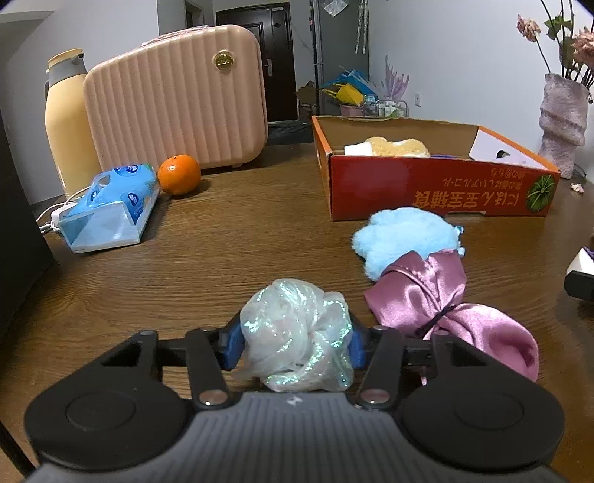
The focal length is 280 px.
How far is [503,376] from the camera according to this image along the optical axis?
0.181 ft

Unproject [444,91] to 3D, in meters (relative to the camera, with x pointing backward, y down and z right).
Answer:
(-1.205, -0.873, 0.827)

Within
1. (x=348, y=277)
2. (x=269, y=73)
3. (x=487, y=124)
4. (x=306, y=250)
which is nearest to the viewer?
(x=348, y=277)

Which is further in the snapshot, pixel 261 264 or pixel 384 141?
pixel 384 141

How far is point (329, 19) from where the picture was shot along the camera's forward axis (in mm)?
2082

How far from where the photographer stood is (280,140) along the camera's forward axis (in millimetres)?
1157

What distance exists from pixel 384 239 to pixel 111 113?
441mm

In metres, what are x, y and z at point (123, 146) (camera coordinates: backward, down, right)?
(-0.373, -0.168, -0.285)

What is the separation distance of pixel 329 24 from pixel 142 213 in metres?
2.92

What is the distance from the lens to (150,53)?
29.3cm

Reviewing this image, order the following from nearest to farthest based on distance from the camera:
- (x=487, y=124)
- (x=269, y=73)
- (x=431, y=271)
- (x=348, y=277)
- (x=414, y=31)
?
(x=431, y=271) → (x=348, y=277) → (x=487, y=124) → (x=414, y=31) → (x=269, y=73)

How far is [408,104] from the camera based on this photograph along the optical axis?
169.0 cm

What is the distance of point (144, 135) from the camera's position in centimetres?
37.0

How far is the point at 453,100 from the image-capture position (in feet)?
3.77

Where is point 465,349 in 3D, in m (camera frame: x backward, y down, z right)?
(-0.080, 0.036, 0.060)

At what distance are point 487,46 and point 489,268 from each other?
1216 mm

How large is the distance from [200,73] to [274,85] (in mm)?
4407

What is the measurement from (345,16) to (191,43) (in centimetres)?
277.7

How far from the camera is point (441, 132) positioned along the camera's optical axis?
424 millimetres

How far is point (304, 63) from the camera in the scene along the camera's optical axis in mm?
3787

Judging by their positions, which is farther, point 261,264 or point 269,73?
point 269,73

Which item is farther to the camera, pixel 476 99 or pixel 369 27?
pixel 369 27

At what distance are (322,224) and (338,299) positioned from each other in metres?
0.15
